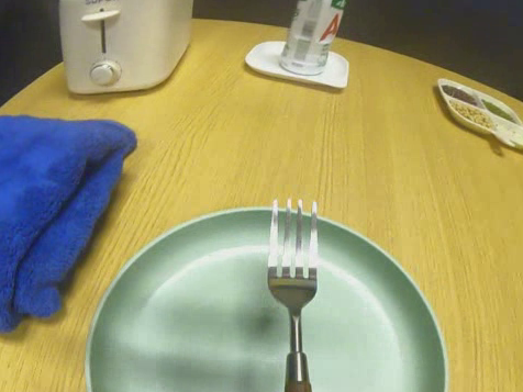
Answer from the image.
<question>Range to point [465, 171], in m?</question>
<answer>0.380 m.</answer>
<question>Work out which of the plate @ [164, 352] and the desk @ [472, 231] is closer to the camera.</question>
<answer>The plate.</answer>
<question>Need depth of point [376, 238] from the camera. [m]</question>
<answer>0.276 m.</answer>
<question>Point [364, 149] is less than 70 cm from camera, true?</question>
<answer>Yes.</answer>
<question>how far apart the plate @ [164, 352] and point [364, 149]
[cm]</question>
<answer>29.3 cm.</answer>
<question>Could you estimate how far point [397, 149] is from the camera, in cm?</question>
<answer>38.3 cm.</answer>
